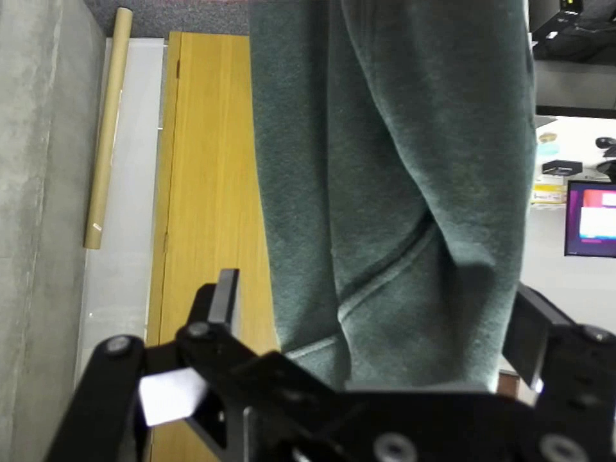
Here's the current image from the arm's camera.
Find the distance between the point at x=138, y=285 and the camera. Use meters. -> About 2.304 m.
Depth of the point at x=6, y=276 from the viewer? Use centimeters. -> The depth is 175.0 cm.
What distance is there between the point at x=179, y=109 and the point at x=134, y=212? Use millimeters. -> Just about 621 mm.
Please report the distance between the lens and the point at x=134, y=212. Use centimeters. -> Looks like 234.4 cm.
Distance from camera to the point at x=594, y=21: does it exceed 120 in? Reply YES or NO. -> NO
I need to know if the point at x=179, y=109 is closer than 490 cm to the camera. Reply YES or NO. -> YES
